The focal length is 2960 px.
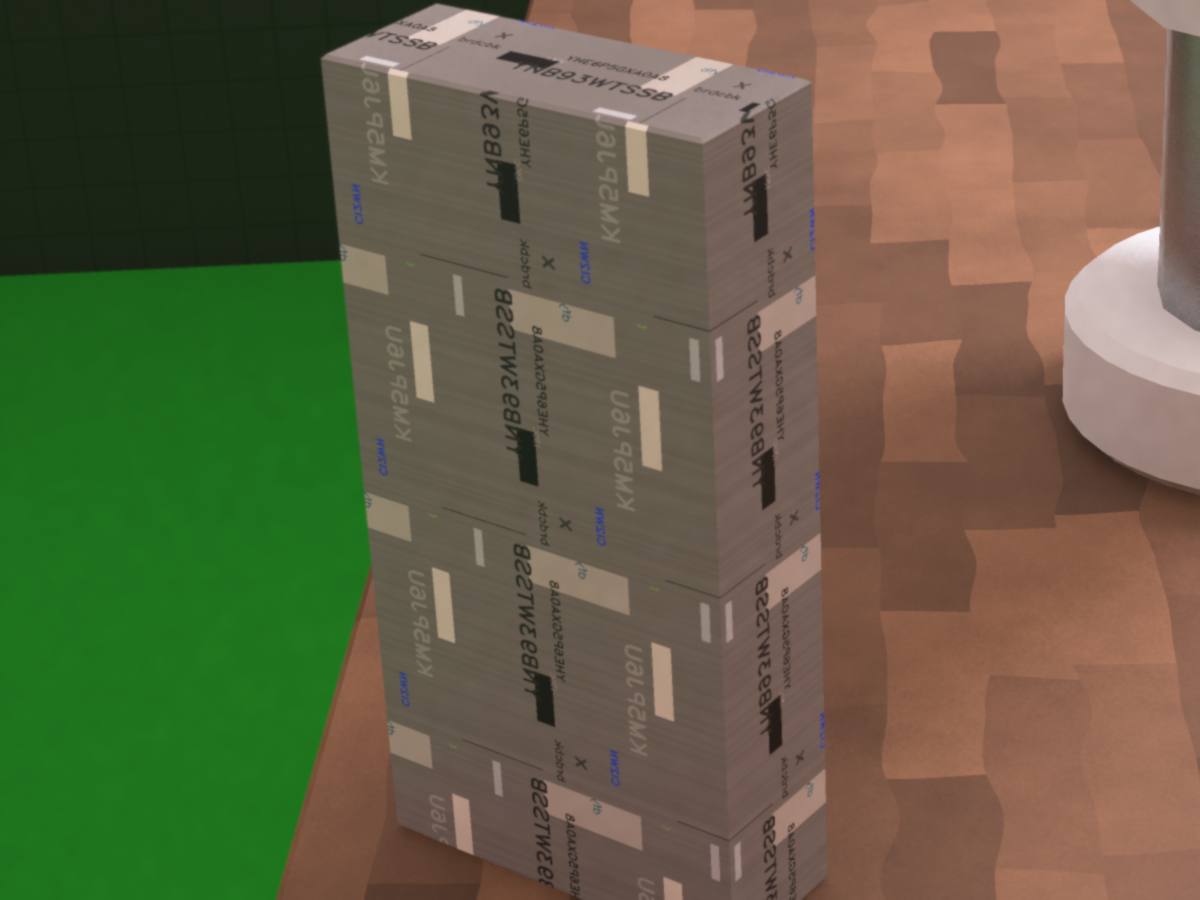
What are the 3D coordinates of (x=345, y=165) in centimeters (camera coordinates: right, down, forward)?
(-5.0, -5.6, 58.2)

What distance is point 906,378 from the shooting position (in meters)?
0.84

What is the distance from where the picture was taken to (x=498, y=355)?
578mm

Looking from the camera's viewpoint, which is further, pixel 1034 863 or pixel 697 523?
pixel 1034 863

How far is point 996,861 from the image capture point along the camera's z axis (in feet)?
2.08

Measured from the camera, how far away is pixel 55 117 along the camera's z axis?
10.628ft

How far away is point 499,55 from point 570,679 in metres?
0.13

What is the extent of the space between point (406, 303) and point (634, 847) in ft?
0.40

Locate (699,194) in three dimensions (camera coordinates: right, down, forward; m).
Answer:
(0.018, -0.046, 0.530)

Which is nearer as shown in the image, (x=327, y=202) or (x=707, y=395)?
(x=707, y=395)

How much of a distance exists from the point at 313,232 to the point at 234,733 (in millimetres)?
970

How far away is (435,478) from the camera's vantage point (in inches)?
23.75

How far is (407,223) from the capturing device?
57.8 cm

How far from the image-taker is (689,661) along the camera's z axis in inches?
22.82

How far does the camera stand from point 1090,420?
0.79 m

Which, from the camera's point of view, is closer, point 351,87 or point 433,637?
point 351,87

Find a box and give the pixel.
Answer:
(589,450)

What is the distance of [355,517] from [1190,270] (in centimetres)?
204.4
